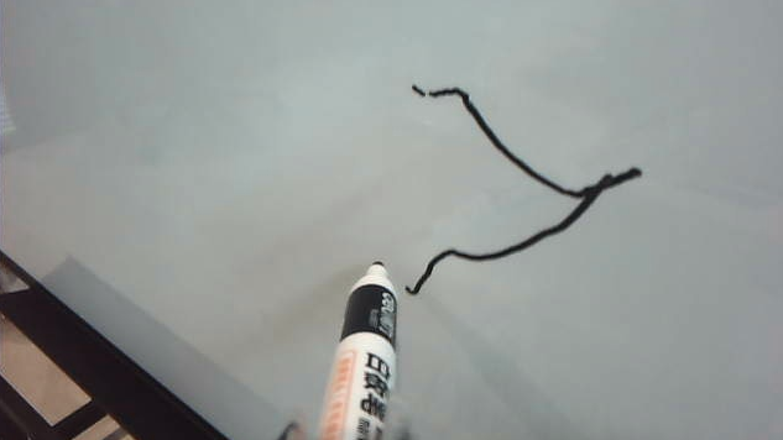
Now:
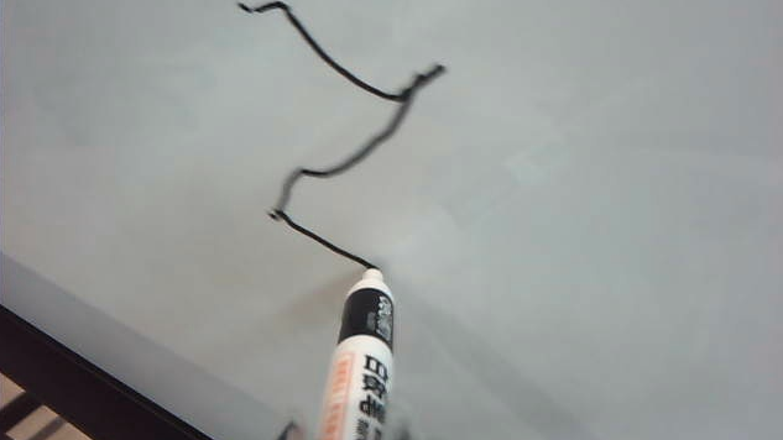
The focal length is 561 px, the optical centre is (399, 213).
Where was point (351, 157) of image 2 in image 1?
[510, 245]
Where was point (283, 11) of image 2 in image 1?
[462, 99]
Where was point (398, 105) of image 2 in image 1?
[577, 202]
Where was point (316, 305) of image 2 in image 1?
[438, 382]
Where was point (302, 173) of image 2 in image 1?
[450, 254]
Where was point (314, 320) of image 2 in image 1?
[433, 396]
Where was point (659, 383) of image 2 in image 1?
out of view
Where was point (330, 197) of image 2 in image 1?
[477, 280]
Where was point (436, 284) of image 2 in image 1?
[586, 385]
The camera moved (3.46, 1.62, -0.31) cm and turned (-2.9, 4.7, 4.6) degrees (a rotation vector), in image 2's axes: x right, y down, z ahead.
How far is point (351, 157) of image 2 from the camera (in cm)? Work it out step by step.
In image 1: (510, 245)
Lens distortion: small
Corrected for the turn = (510, 245) rotated by (2.9, -4.7, -4.6) degrees = (464, 209)
Parallax in x = 464 − 351 = 113 px
Pixels from centre = 464 − 399 = 65 px
Depth = (focal length × move right − pixels from centre × move ahead) / parallax = (561 × 3.46 − 65 × (-0.31)) / 113 = (1941.06 − (-20.15)) / 113 = 1961.21 / 113 = 17.4 cm
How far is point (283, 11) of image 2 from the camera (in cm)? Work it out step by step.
In image 1: (462, 99)
Lens distortion: small
Corrected for the turn = (462, 99) rotated by (2.9, -4.7, -4.6) degrees = (406, 67)
Parallax in x = 406 − 283 = 123 px
Pixels from centre = 406 − 399 = 7 px
Depth = (focal length × move right − pixels from centre × move ahead) / parallax = (561 × 3.46 − 7 × (-0.31)) / 123 = (1941.06 − (-2.17)) / 123 = 1943.23 / 123 = 15.8 cm
